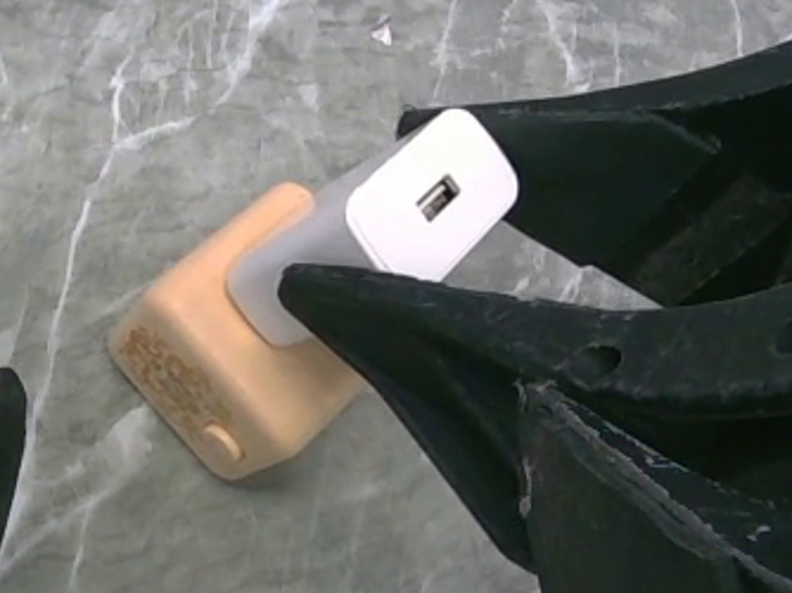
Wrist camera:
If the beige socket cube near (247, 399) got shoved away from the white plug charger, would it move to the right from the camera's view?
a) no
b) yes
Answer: a) no
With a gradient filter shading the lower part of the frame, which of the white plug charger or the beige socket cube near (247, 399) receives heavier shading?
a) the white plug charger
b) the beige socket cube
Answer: b) the beige socket cube
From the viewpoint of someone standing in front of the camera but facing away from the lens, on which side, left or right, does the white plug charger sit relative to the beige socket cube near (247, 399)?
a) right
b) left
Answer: a) right
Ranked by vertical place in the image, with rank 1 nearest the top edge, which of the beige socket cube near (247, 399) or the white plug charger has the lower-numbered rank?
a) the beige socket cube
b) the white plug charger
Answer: b) the white plug charger
